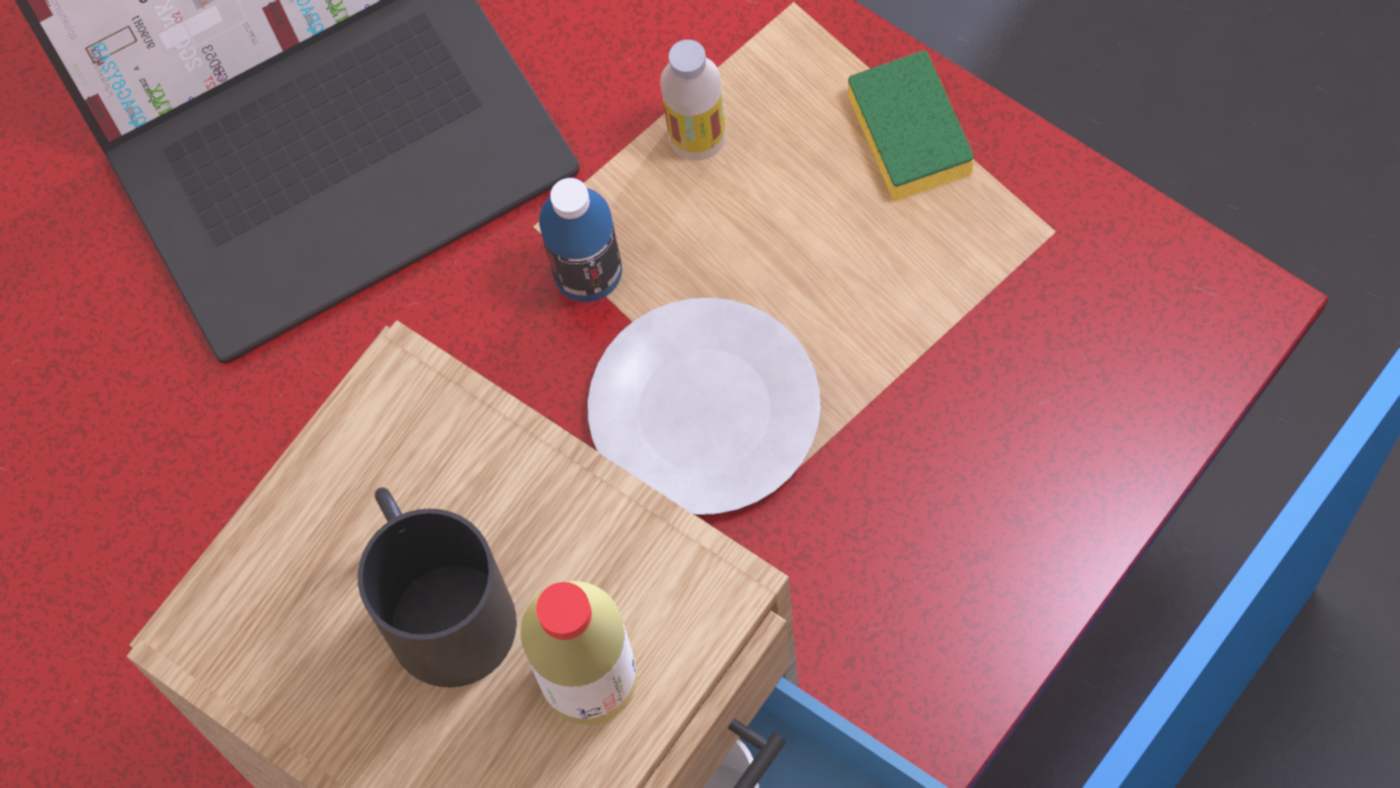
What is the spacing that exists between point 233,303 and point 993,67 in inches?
44.30

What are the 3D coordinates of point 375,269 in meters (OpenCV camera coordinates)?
(-0.279, -0.107, 2.174)

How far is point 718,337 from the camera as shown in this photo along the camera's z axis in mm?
2135

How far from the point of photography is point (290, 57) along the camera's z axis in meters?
2.258

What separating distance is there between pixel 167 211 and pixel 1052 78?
1166mm

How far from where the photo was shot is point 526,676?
1.538m

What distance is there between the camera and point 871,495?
2.083 meters

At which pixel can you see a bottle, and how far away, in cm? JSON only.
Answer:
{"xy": [580, 242], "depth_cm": 206.4}

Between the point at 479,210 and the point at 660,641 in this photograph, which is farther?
the point at 479,210

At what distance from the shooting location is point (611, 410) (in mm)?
2111

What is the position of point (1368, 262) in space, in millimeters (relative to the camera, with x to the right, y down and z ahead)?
(751, -148, 2836)

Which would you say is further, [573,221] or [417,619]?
[573,221]

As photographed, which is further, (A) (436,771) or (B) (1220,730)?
(B) (1220,730)

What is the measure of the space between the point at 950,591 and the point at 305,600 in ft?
2.164

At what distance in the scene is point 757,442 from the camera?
210.1cm

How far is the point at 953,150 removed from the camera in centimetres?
215.9

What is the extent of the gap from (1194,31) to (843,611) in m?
1.186

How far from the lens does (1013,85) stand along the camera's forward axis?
2946 millimetres
